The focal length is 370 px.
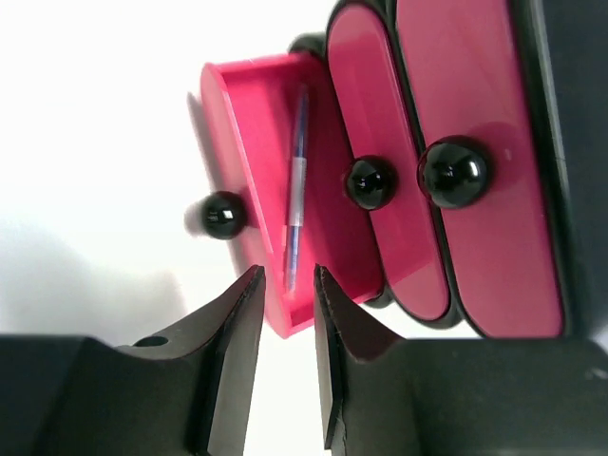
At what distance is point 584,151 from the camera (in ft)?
0.45

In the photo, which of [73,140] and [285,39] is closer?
[73,140]

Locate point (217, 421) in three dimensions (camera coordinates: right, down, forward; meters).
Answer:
(-0.017, 0.037, 0.072)

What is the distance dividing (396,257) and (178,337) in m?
0.17

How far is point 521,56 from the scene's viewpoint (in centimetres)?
12.7

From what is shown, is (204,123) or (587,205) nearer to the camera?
(587,205)

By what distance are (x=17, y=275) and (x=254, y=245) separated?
0.14 m

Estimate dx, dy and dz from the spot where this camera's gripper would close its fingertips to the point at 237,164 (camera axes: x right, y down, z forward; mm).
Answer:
(-32, -56, 67)

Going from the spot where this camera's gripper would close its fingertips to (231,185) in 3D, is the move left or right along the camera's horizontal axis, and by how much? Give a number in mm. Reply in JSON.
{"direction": "left", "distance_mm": 41}

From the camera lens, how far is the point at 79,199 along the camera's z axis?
22.2 centimetres

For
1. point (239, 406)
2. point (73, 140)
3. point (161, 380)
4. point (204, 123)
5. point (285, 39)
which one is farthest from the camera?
point (285, 39)

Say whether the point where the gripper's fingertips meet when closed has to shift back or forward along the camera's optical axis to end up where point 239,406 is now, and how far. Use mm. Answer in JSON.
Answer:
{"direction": "back", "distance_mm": 52}

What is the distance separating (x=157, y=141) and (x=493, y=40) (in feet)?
0.65

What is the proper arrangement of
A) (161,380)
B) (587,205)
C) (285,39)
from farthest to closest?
1. (285,39)
2. (587,205)
3. (161,380)

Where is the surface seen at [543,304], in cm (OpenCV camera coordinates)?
(10.1, 3.0, 15.6)

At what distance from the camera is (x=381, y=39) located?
0.18m

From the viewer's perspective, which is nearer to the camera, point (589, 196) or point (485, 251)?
point (589, 196)

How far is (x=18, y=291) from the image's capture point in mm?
210

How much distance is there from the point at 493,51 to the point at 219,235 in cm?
16.4

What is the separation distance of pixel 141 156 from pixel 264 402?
198mm

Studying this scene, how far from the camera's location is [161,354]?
6.4 centimetres

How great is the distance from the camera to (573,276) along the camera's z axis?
145 mm

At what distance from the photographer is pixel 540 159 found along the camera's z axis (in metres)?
0.14

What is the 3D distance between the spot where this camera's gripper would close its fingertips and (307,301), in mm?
128

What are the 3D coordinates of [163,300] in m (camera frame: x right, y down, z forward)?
(-0.093, 0.045, 0.247)

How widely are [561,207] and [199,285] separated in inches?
8.32

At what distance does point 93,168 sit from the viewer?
0.23m
